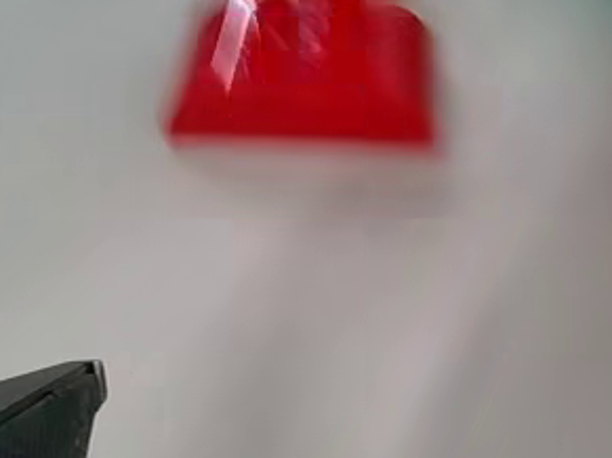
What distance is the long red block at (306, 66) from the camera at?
The long red block at (306, 66) sits about 0.194 metres away.
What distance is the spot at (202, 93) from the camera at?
The spot at (202, 93) sits about 0.195 metres away.
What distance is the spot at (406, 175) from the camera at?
The spot at (406, 175) sits about 0.190 metres away.
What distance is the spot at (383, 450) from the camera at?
The spot at (383, 450) sits about 0.147 metres away.
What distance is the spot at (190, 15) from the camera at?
The spot at (190, 15) sits about 0.232 metres away.
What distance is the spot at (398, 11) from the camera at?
The spot at (398, 11) sits about 0.205 metres away.
